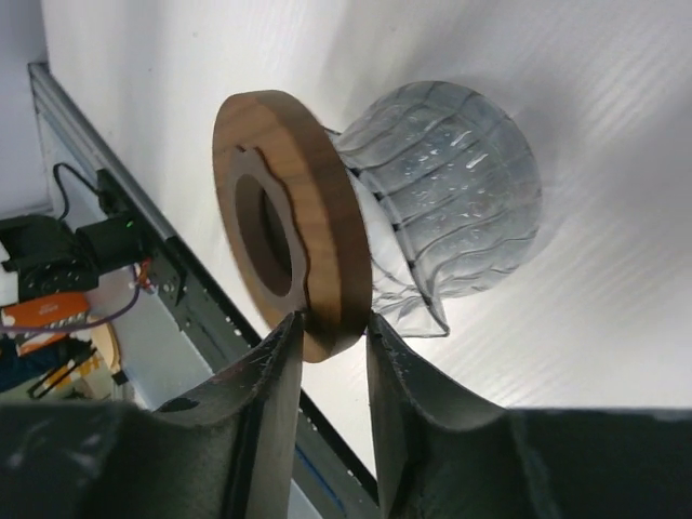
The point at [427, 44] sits 20.4 centimeters from the camera.
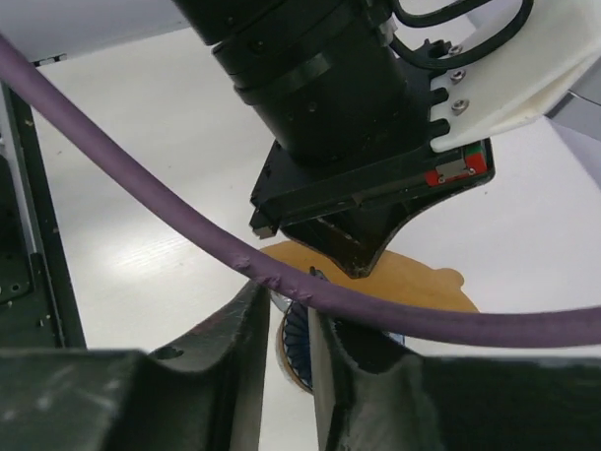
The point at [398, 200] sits 15.0 centimeters from the camera.
